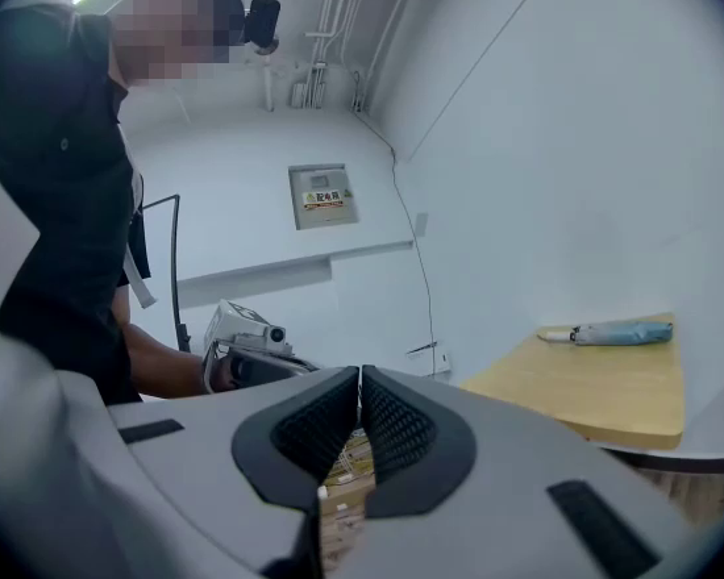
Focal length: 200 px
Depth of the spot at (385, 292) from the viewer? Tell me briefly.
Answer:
Its depth is about 5 feet.
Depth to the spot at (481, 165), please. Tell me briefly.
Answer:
About 3 feet.
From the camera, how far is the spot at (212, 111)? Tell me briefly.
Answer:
It's roughly 4 feet from the lens.
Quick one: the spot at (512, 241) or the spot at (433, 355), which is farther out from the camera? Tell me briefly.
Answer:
The spot at (433, 355) sits farther back.
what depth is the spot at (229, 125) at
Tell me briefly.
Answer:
Roughly 4 feet from the viewpoint.
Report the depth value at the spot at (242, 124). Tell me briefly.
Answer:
It's about 4 feet away.
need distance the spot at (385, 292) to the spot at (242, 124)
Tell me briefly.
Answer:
They're about 7 feet apart.
